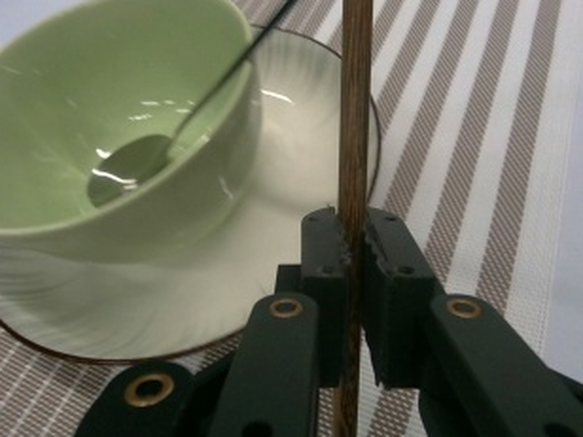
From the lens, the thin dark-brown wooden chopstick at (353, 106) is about 8.6 cm away.
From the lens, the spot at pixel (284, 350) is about 6.0 cm away.
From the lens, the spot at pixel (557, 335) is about 14.0 cm away.
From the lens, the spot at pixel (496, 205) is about 17.1 cm away.
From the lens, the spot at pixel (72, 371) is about 17.1 cm away.
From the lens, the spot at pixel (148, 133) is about 21.2 cm away.
